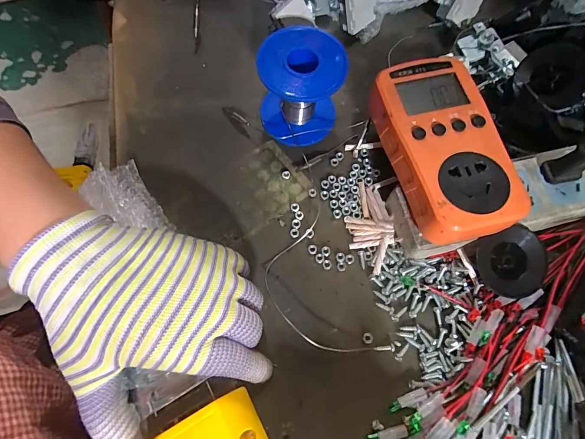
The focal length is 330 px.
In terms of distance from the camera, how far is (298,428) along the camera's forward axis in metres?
0.22

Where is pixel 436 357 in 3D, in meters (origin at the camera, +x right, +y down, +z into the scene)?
(0.100, 0.096, 0.231)

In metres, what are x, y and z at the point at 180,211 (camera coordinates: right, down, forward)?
(-0.089, -0.007, 0.265)

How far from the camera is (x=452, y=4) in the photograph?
1.006ft

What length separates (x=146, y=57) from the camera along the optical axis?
12.12 inches

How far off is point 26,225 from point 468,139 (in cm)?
27.0

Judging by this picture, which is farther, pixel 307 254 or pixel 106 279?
pixel 307 254

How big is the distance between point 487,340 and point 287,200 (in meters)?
0.17

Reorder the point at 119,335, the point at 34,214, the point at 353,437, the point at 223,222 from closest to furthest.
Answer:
the point at 119,335
the point at 34,214
the point at 353,437
the point at 223,222

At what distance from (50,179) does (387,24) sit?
12.83 inches

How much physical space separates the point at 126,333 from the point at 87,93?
138.0 centimetres

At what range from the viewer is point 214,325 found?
180mm

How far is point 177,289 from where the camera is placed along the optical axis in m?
0.18

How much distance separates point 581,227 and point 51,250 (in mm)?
352

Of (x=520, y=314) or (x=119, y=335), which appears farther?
(x=520, y=314)

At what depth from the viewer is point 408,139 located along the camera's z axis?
0.703 ft

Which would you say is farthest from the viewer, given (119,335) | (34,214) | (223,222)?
(223,222)

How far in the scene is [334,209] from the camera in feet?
0.88

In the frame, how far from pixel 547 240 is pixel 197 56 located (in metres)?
0.34

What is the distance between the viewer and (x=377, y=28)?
1.087 ft

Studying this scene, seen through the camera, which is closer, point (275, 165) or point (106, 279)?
point (106, 279)

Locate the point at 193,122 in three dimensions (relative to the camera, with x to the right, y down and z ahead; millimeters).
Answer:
(-88, -86, 296)

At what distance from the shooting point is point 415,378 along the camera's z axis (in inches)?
8.93
